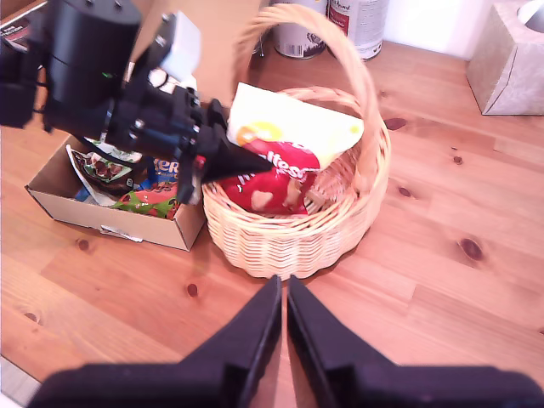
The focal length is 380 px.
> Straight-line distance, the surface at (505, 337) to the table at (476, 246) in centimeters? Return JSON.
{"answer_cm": 11}
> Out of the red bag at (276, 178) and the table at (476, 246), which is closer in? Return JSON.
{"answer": "red bag"}
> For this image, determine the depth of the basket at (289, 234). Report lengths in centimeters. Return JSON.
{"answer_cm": 35}
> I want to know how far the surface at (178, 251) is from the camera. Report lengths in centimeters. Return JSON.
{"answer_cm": 48}
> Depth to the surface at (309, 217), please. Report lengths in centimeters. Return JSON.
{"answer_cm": 36}
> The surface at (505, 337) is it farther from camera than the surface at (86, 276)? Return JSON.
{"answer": false}
